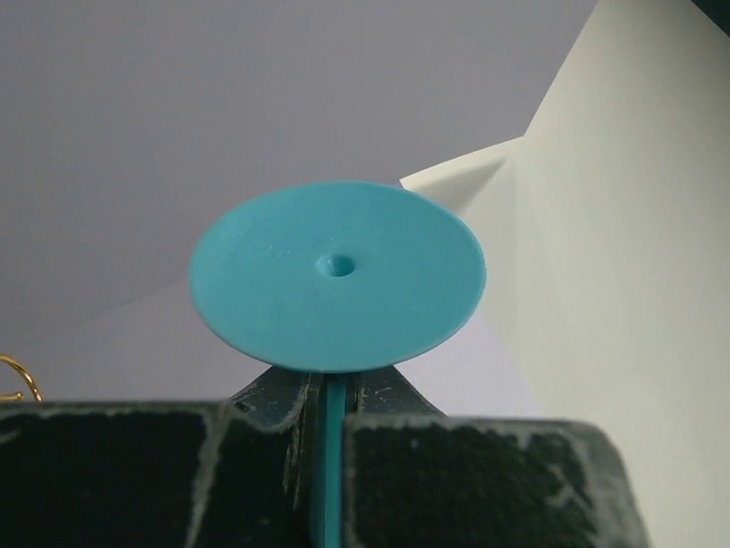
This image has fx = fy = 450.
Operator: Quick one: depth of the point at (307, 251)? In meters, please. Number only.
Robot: 0.119
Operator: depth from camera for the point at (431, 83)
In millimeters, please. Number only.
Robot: 760
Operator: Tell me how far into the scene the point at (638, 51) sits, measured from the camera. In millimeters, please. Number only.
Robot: 1283
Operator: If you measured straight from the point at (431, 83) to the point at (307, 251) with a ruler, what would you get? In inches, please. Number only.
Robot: 28.7
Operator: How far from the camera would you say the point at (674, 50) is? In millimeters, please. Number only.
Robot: 1288
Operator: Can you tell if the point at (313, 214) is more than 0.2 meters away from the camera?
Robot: no
